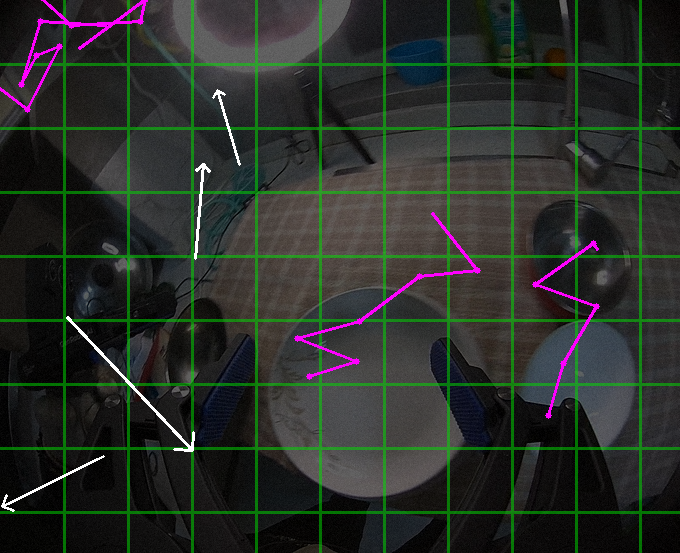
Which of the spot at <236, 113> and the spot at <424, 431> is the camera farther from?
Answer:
The spot at <236, 113>, it's more distant.
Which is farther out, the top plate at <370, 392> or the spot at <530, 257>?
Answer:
The top plate at <370, 392>, I'd say.
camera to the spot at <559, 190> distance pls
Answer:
232 mm from the camera.
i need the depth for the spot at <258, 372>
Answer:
Around 304 mm.
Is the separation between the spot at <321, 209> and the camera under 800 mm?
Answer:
Yes
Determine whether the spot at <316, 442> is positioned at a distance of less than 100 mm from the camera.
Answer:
No
